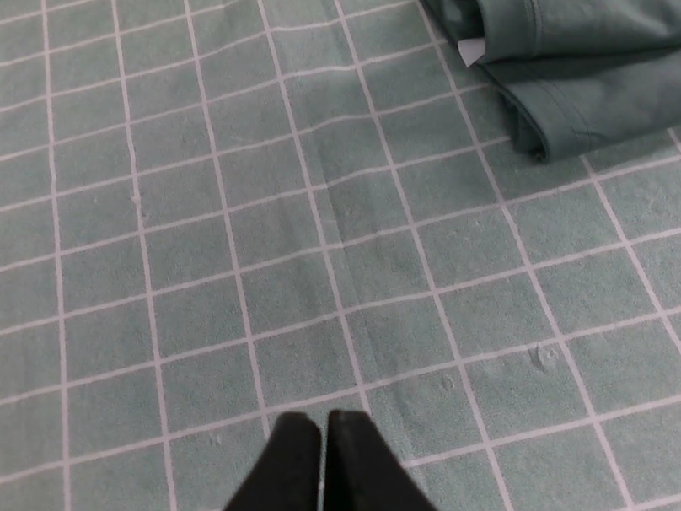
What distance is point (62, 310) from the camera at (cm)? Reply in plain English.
The distance between the lens and point (62, 310) is 39.5 centimetres.
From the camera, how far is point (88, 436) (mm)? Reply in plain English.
From the viewpoint of this photo, point (88, 436) is 358 millimetres away.
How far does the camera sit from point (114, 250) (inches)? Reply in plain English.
The distance between the lens and point (114, 250) is 16.2 inches.
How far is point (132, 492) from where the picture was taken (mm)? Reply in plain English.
Point (132, 492) is at a depth of 342 millimetres.
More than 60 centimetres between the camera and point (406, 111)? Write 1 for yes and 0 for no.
0
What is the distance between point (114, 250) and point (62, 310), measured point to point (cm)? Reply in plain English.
The distance of point (114, 250) from point (62, 310) is about 4.3 centimetres.
